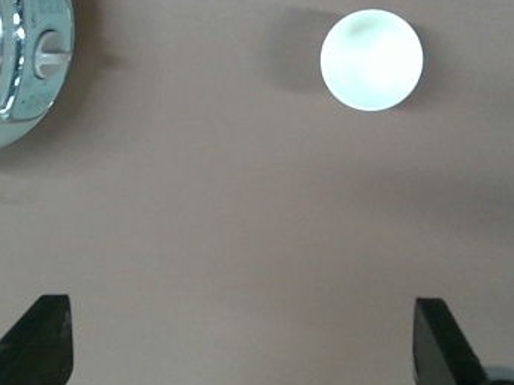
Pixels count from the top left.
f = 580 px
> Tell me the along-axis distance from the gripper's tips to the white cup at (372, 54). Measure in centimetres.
30.8 cm
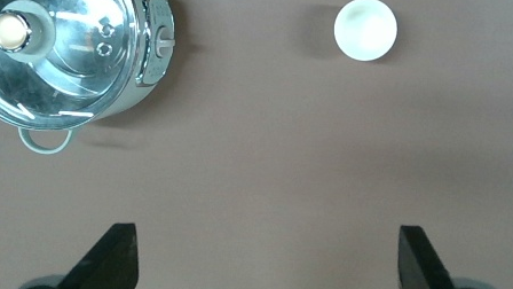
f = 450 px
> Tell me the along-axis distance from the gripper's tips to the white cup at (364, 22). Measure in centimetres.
42.2 cm
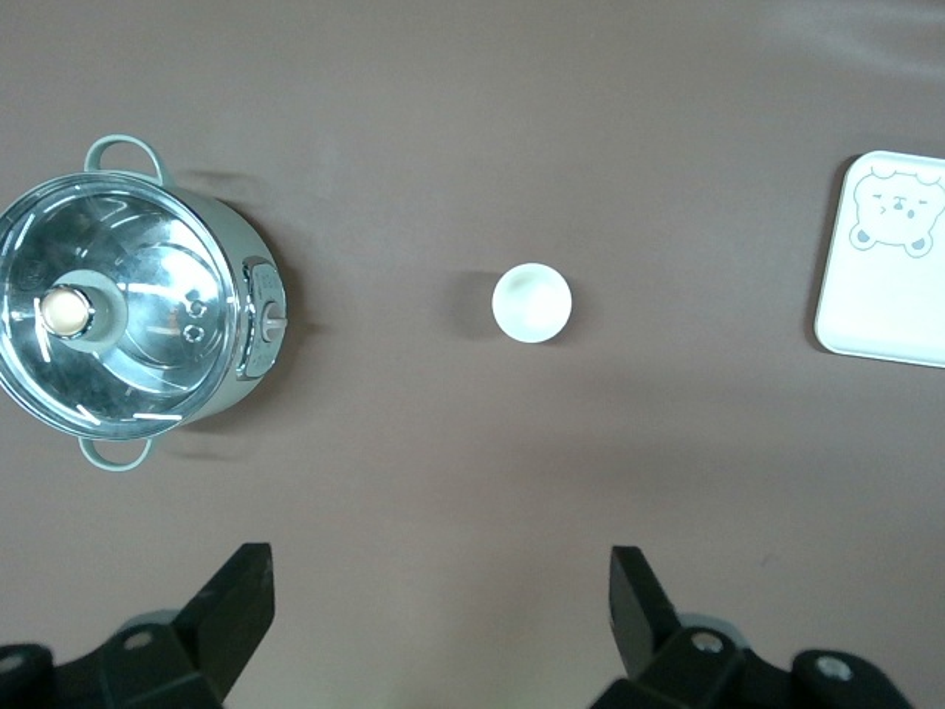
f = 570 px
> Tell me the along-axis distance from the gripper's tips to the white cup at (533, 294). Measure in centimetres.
43.0 cm
